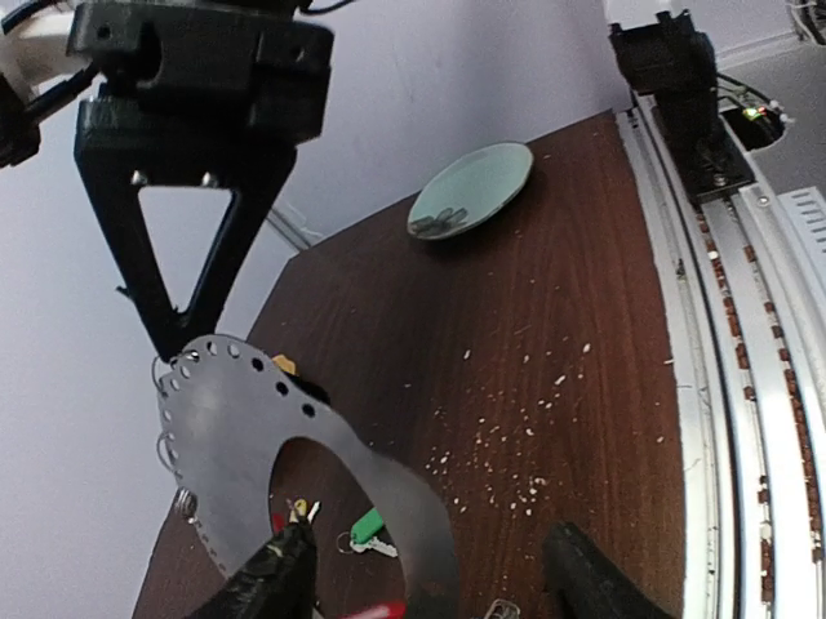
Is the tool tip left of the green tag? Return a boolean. false
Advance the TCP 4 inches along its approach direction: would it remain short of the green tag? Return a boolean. true
